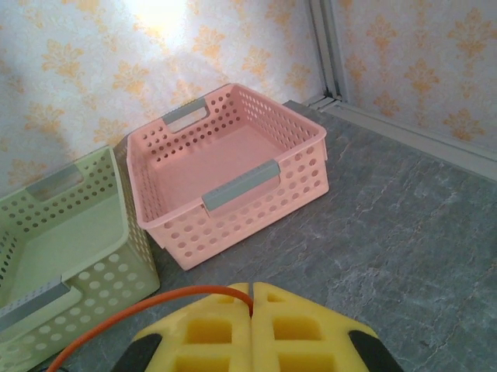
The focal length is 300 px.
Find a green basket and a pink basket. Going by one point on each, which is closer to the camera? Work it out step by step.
Green basket: at (60, 259), depth ≈ 42.7 cm
Pink basket: at (189, 172), depth ≈ 50.0 cm
Compare the depths: 42.7 < 50.0
Closer to the camera: green basket
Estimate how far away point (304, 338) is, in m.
0.072
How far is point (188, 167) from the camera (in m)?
0.515
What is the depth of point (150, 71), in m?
0.493
